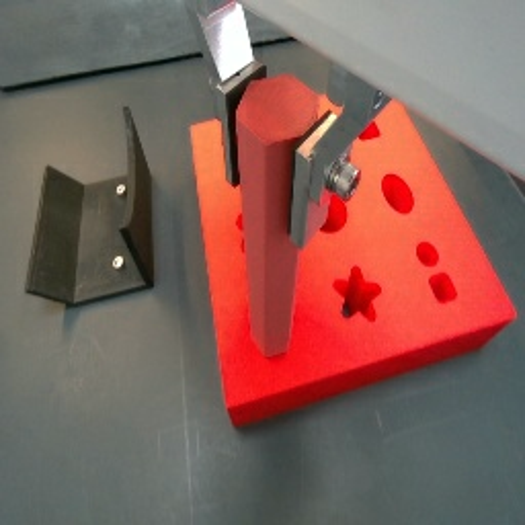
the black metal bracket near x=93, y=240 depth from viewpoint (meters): 0.335
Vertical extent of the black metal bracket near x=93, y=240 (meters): 0.066
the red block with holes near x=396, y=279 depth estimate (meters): 0.257
